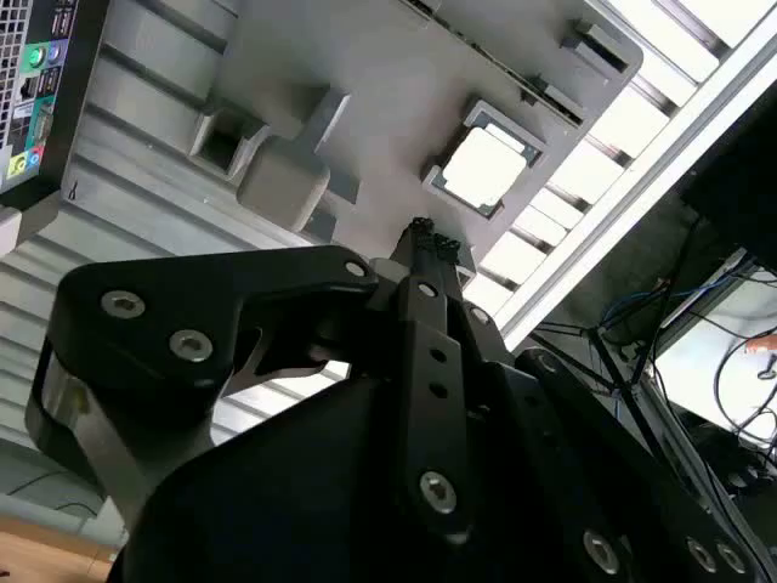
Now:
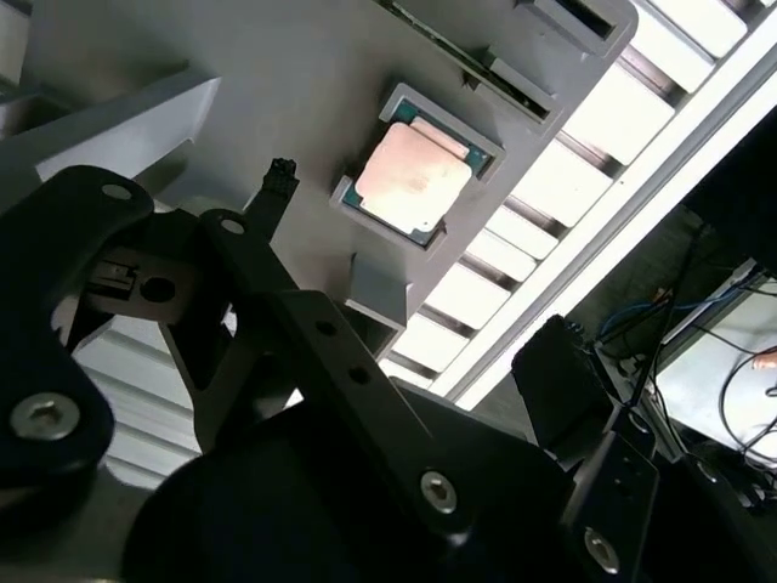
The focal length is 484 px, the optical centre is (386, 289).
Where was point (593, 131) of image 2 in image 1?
[609, 133]
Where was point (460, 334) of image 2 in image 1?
[506, 288]
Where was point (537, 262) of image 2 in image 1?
[567, 231]
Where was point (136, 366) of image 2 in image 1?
hidden
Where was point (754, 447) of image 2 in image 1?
[747, 428]
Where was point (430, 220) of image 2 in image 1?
[494, 197]
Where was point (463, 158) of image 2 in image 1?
[520, 152]
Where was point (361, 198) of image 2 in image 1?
[445, 181]
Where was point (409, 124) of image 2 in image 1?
[484, 128]
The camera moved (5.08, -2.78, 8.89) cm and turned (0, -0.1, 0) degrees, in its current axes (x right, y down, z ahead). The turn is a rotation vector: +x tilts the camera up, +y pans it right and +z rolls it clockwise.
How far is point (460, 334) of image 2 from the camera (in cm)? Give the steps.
In image 1: (506, 288)
Lens distortion: small
Corrected for the turn = (506, 288) rotated by (0, 0.1, 0) degrees = (507, 288)
Shift in x = 507 - 460 = 47 px
Pixels from centre = 507 - 386 = 121 px
Depth = (focal length · move right - pixels from centre · move ahead) / shift = (484 · 5.08 - 121 · 8.89) / 47 = (2458.72 - 1075.69) / 47 = 1383.03 / 47 = 29.4 cm
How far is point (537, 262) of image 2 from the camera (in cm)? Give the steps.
In image 1: (567, 231)
Lens distortion: small
Corrected for the turn = (567, 231) rotated by (0, 0.1, 0) degrees = (568, 231)
Shift in x = 568 - 537 = 31 px
Pixels from centre = 568 - 386 = 182 px
Depth = (focal length · move right - pixels from centre · move ahead) / shift = (484 · 5.08 - 182 · 8.89) / 31 = (2458.72 - 1617.98) / 31 = 840.74 / 31 = 27.1 cm
